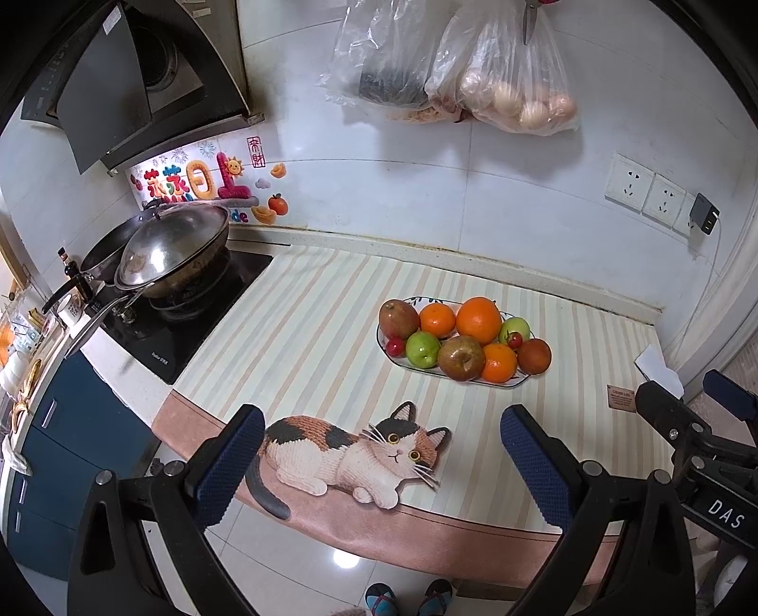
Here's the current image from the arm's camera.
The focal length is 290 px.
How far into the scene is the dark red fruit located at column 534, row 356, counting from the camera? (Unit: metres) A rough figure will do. 0.38 m
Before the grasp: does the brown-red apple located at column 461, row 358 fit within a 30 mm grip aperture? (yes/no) no
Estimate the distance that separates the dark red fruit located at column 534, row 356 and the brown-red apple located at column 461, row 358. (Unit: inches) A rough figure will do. 5 in
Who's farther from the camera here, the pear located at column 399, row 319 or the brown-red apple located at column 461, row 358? the pear
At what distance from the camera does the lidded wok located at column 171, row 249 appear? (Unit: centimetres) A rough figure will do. 45 cm
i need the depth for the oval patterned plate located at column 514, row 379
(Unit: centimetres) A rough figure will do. 41 cm
